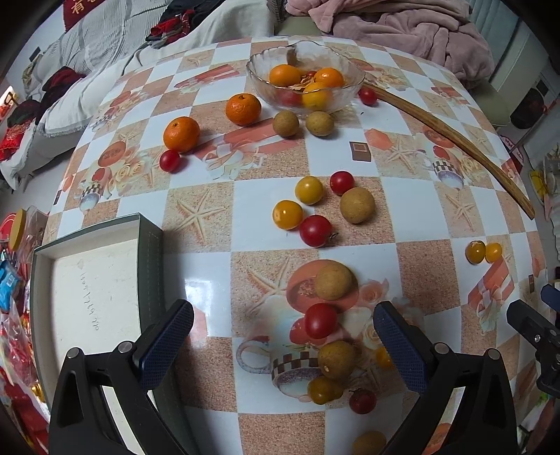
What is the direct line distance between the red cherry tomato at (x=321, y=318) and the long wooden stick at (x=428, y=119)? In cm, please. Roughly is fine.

27 cm

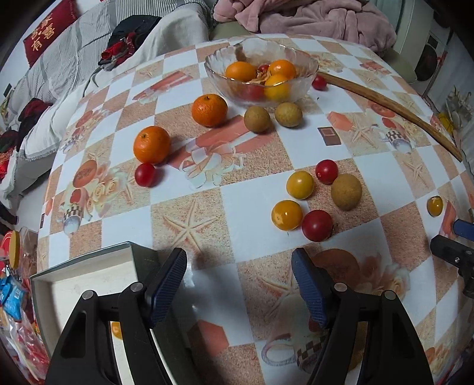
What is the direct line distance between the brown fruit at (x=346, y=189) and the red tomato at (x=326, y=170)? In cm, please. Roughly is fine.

2 cm

